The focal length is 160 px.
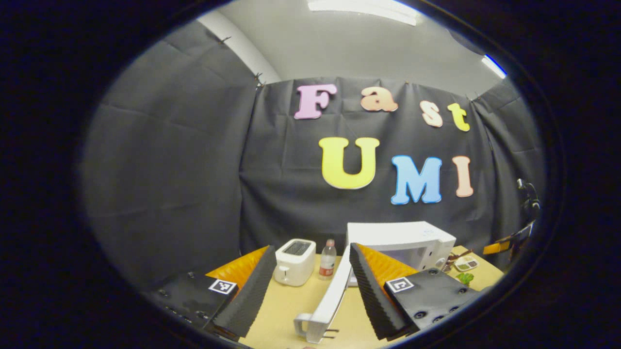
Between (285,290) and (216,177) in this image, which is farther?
(216,177)

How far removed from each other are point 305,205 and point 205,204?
0.54 m

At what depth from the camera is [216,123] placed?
2.261 ft

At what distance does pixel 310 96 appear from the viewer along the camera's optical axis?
0.96 m

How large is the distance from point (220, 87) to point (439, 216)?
1.63 m

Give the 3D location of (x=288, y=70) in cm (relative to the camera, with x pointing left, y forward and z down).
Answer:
(39.0, 201.0, -207.3)

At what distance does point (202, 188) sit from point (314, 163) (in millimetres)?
624

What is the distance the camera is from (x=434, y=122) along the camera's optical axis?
0.74 meters

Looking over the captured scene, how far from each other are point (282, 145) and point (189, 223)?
0.73 m

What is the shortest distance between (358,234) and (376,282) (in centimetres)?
52.1

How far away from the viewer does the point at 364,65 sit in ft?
5.38

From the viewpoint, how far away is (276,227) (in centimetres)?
88.8

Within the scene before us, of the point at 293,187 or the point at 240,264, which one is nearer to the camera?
the point at 240,264

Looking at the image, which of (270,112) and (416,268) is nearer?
(416,268)

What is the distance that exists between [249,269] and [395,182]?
0.87m

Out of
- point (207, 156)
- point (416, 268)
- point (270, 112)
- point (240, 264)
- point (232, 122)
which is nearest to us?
point (240, 264)

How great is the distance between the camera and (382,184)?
0.80 meters

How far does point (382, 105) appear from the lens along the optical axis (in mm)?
850

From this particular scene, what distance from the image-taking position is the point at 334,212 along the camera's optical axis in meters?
0.82

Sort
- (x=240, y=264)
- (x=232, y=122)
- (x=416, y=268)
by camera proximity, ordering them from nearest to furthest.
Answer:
(x=240, y=264) < (x=416, y=268) < (x=232, y=122)

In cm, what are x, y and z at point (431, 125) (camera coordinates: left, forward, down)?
(-80.2, 74.9, -39.8)

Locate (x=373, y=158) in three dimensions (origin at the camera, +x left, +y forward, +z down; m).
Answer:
(-0.351, 0.818, -0.121)

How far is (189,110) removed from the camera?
49.8cm
